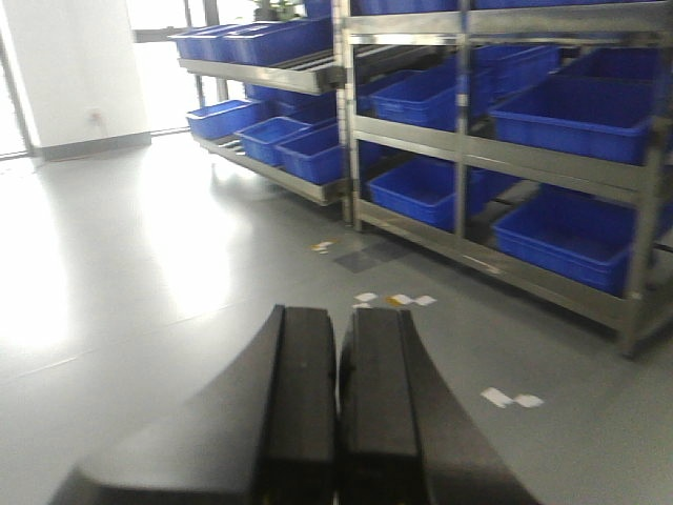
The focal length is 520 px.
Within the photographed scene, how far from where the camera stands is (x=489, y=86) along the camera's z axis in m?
2.013

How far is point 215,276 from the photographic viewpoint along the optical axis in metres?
2.155

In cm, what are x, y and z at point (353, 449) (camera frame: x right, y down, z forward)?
(0.4, 3.1, 7.3)

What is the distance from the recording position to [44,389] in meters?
1.548

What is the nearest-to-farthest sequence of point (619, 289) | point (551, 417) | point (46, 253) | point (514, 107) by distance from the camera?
1. point (551, 417)
2. point (619, 289)
3. point (514, 107)
4. point (46, 253)

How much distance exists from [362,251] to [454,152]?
65.3cm

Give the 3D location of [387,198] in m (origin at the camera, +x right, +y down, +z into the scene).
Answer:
(0.259, -0.133, 2.187)

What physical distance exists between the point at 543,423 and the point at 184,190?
253.4 centimetres

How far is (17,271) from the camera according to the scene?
233.5cm

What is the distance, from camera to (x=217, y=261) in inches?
90.04

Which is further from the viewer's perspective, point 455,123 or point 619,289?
point 455,123

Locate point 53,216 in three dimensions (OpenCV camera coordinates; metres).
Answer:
(-1.551, -0.077, 2.980)

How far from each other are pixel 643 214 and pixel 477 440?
1525mm

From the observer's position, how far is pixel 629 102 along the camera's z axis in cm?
160.3

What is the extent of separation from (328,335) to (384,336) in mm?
12

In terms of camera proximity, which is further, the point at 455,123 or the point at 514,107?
the point at 455,123

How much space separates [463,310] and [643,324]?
0.524m

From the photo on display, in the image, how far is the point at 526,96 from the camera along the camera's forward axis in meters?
1.718

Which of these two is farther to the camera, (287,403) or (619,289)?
(619,289)

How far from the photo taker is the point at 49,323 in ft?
6.224

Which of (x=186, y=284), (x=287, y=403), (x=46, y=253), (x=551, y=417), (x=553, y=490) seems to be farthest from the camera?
(x=46, y=253)

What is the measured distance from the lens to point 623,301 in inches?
57.62

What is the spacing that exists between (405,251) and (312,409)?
7.196 ft
